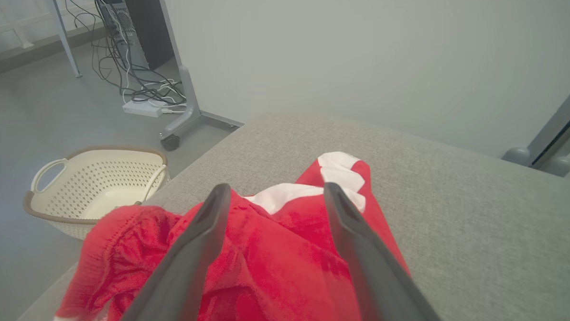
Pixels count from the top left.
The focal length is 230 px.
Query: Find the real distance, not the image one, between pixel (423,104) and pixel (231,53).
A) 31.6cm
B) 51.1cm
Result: B)
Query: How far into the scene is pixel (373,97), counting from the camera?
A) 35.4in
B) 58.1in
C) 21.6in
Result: C)
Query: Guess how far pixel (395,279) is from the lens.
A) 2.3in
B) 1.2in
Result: A)
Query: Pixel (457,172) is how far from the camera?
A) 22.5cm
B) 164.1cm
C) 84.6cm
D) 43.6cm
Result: A)
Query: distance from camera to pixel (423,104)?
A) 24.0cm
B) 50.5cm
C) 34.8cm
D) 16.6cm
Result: B)
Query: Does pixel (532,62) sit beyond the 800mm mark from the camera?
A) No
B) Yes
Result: A)
